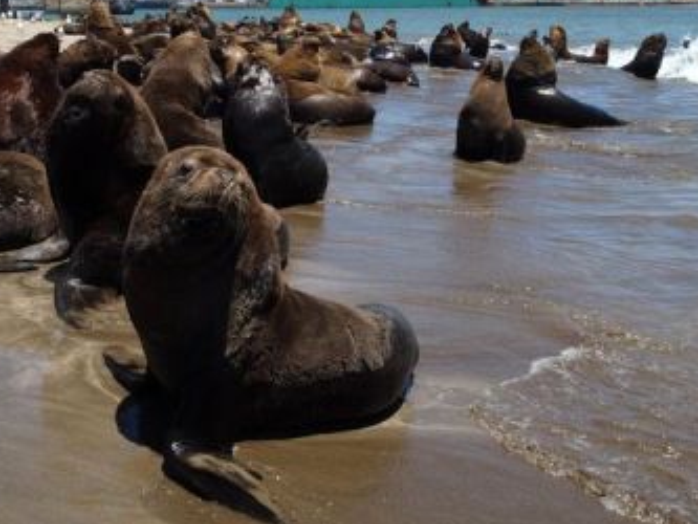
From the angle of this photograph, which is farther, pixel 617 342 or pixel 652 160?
pixel 652 160

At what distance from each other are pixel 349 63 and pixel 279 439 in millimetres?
16244

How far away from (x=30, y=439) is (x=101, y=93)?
82.9 inches

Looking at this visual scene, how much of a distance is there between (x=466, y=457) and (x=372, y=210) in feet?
15.4

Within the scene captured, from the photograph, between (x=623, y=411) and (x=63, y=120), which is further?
(x=63, y=120)

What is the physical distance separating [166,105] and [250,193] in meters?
4.76

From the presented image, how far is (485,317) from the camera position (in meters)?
5.50

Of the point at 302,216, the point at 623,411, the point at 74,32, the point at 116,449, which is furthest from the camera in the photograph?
the point at 74,32

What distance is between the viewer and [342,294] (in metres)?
5.68

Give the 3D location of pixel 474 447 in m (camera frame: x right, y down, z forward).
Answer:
(0.44, 0.65, 3.91)

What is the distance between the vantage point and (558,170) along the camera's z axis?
36.3 ft

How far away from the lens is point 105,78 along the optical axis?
17.1 feet

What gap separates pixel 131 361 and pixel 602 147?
31.9 feet

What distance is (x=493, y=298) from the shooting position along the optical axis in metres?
5.87

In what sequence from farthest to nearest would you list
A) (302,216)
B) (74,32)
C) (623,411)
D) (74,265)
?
(74,32), (302,216), (74,265), (623,411)

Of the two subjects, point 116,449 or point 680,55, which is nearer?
point 116,449

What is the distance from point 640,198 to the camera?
9.51m

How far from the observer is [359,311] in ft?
14.1

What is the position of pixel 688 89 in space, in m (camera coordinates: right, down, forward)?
(7.56, -3.87, 25.04)

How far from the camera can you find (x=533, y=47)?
1491 centimetres

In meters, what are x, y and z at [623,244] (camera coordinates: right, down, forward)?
(1.82, -0.12, 7.43)

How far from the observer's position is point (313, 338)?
391 cm

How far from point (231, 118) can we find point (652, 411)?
4807mm
